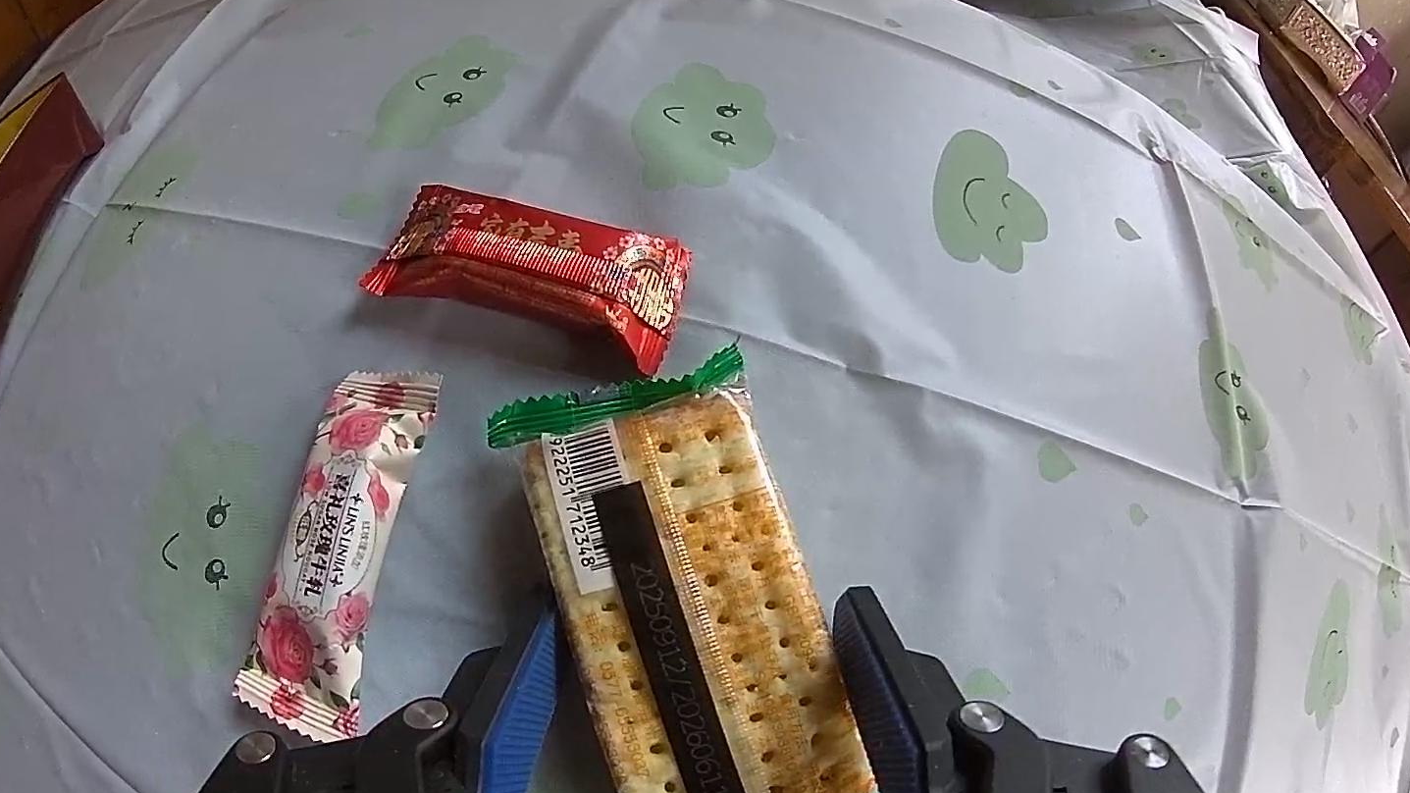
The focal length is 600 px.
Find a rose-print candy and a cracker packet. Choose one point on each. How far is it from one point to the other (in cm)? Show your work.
Rose-print candy: at (298, 676), depth ≈ 9.7 cm
Cracker packet: at (691, 609), depth ≈ 10.5 cm
Offset across the image ≈ 8.3 cm
Depth offset = 10.5 - 9.7 = 0.8 cm
Straight-line distance = √(offset across the image² + depth offset²) = √(8.3² + 0.8²) = 8.3 cm
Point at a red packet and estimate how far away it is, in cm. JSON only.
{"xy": [472, 246], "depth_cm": 13.0}
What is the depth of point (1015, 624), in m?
0.126
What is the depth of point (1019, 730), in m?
0.069
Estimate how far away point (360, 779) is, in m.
0.062
